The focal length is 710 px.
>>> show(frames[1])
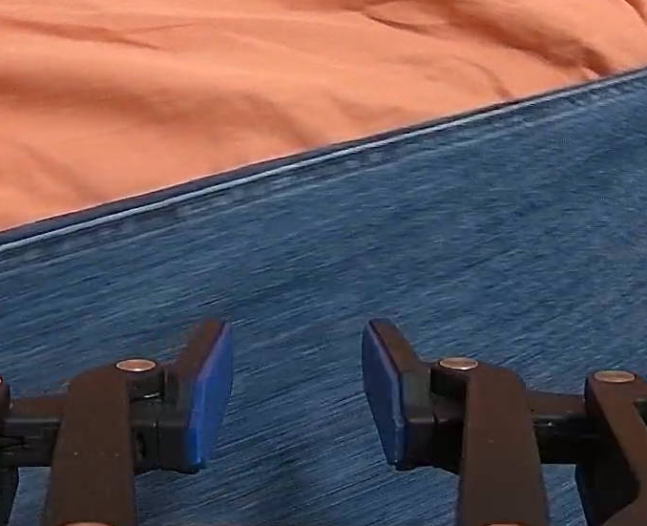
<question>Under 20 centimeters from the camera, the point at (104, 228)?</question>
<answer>No.</answer>
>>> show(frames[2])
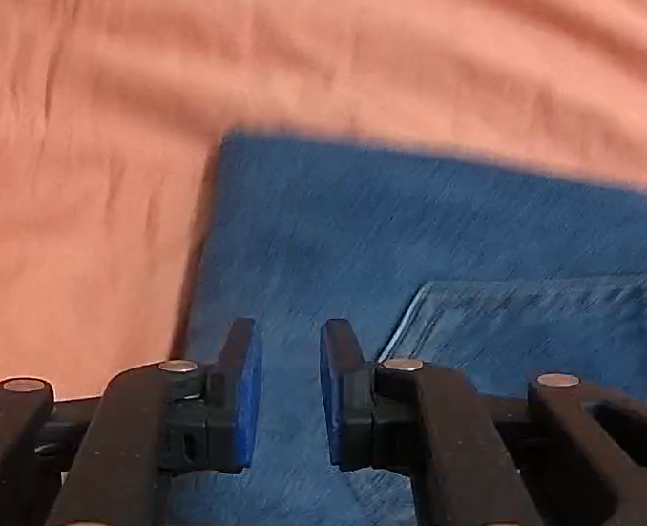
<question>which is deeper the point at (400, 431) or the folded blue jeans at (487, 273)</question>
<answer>The folded blue jeans at (487, 273).</answer>
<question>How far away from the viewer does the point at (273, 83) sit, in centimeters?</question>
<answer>31.7 centimeters.</answer>
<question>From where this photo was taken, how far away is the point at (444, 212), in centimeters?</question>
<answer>27.0 centimeters.</answer>
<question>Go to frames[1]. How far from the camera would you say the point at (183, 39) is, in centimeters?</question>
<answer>29.7 centimeters.</answer>
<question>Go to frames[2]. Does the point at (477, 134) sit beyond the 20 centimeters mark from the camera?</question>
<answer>Yes.</answer>
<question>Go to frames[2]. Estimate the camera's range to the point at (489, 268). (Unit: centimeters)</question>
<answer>25.7 centimeters.</answer>
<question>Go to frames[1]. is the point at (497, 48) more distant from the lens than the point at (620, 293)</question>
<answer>Yes.</answer>
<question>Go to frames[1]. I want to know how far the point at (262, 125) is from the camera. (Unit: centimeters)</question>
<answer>28.2 centimeters.</answer>
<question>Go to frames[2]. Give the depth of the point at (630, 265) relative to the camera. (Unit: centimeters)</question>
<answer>27.0 centimeters.</answer>
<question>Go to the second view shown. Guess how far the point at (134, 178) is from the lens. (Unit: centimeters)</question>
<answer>27.2 centimeters.</answer>
